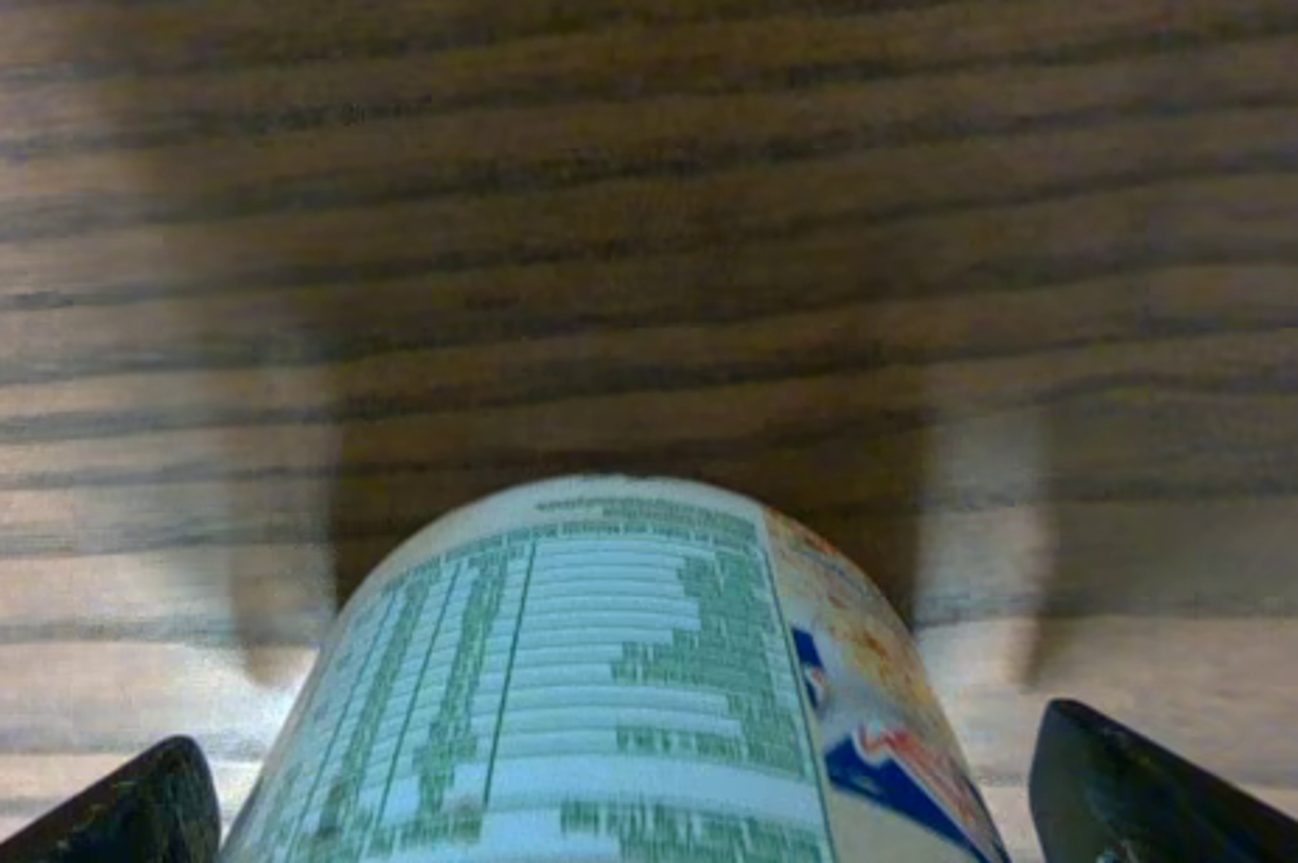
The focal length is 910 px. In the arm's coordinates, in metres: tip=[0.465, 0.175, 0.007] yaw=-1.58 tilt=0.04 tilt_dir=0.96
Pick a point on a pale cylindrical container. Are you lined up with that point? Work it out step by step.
Pale cylindrical container: at (615, 771)
Spot straight below the gripper: (606, 712)
Error right in the image ~ 0.002 m
Error up in the image ~ 0.032 m (measured in the arm's xy plane; from this camera angle, the point appears below the landing spot)
Image right, in the arm's axes = (cos(yaw), sin(yaw)) = (cos(-1.58), sin(-1.58)) = (-0.009, -1.000)
Image up, in the arm's axes = (-sin(yaw), cos(yaw)) = (1.000, -0.009)
Move = error right * image right + error up * image up = 0.002 * (-0.009, -1.000) + 0.032 * (1.000, -0.009) = (0.032, -0.002) m
Target = tip + move = (0.465, 0.175) + (0.032, -0.002) = (0.497, 0.173) m
Length of the move = sqrt(0.032**2 + (-0.002)**2) = 0.032 m
Lined up (within 0.02 m)? 0.032 >= 0.02, so no
